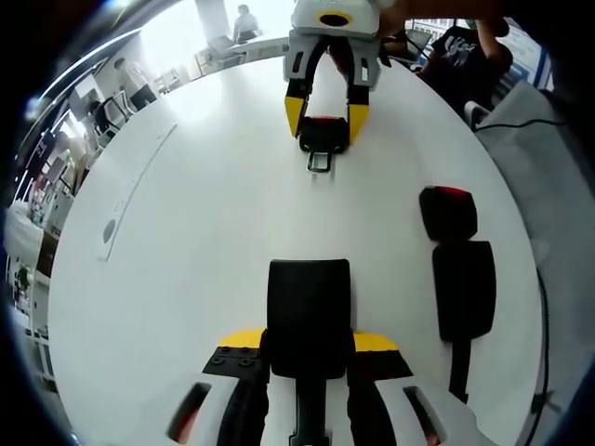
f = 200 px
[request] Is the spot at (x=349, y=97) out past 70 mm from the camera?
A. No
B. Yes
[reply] B
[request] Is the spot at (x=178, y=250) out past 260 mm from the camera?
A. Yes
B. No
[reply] B
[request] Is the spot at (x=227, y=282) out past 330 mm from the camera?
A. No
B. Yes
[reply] A
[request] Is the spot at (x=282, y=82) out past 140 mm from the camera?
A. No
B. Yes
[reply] B
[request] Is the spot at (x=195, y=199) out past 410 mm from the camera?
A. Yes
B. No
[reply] B
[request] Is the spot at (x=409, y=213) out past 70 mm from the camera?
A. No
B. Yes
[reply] B
